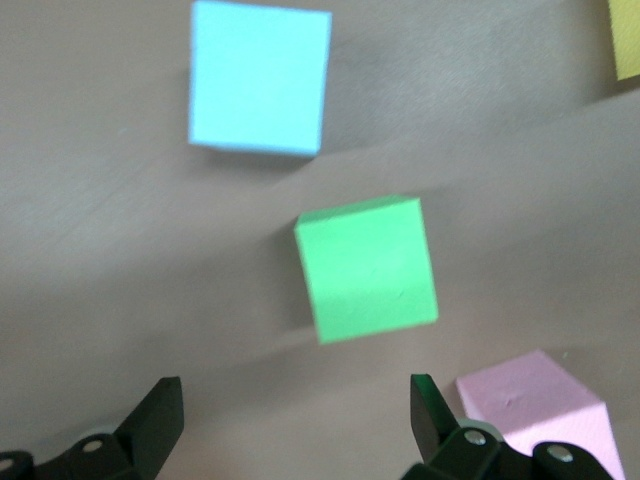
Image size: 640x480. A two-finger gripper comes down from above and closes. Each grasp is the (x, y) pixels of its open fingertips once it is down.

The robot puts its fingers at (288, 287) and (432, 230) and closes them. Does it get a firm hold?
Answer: Yes

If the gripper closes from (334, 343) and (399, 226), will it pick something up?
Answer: No

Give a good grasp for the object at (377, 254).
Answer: [[290, 276], [432, 245]]

